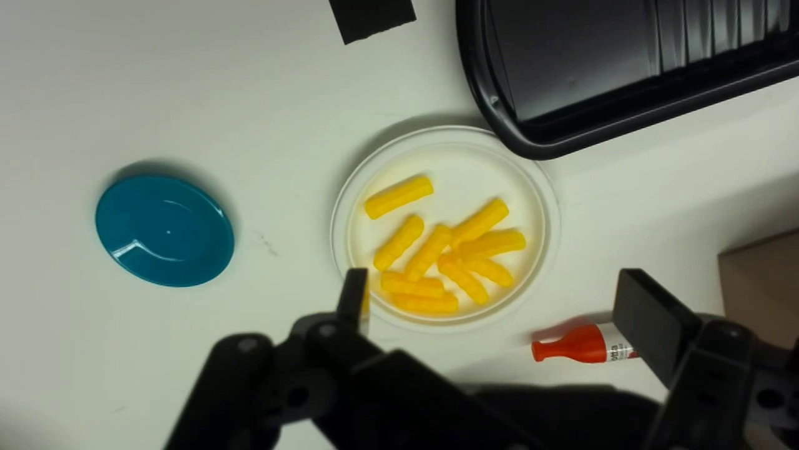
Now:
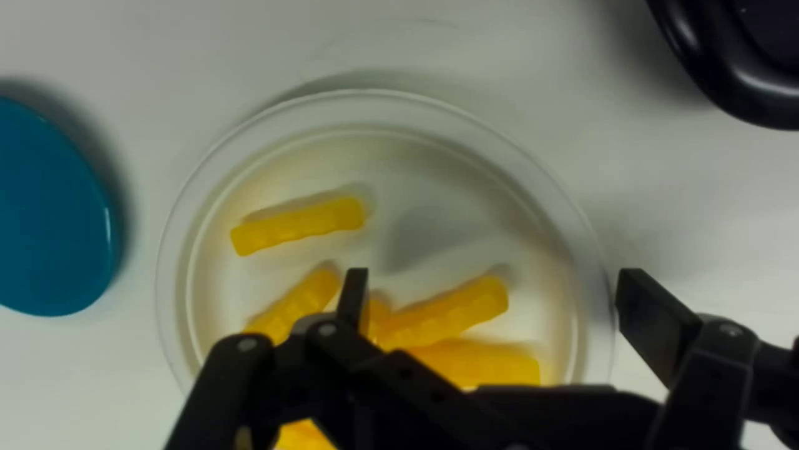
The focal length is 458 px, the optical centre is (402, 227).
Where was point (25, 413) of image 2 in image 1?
[171, 340]
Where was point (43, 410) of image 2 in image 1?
[183, 336]
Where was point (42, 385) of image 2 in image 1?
[182, 322]
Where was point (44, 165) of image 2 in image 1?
[183, 203]
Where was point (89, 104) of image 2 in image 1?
[206, 167]
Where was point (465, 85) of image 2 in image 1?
[407, 141]
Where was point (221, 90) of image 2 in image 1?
[283, 153]
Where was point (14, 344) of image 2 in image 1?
[162, 302]
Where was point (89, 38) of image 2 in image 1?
[204, 134]
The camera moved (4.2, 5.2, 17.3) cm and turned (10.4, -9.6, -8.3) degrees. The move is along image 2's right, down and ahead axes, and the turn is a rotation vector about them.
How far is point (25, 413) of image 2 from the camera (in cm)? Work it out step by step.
Same point in image 1: (171, 340)
Lens distortion: small
With the camera's turn undone = (171, 340) rotated by (-10.4, 9.6, 8.3) degrees = (232, 392)
Shift in x = 232 - 25 = 207 px
Pixels from centre = 232 - 402 = -170 px
Depth = (focal length * move right - pixels from centre * move ahead) / shift = (458 * 4.2 - (-170) * 17.3) / 207 = (1923.6 - (-2941)) / 207 = 4864.6 / 207 = 23.5 cm
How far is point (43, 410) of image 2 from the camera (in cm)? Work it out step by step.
Same point in image 1: (183, 336)
Lens distortion: small
With the camera's turn undone = (183, 336) rotated by (-10.4, 9.6, 8.3) degrees = (243, 390)
Shift in x = 243 - 43 = 200 px
Pixels from centre = 243 - 402 = -159 px
Depth = (focal length * move right - pixels from centre * move ahead) / shift = (458 * 4.2 - (-159) * 17.3) / 200 = (1923.6 - (-2750.7)) / 200 = 4674.3 / 200 = 23.4 cm
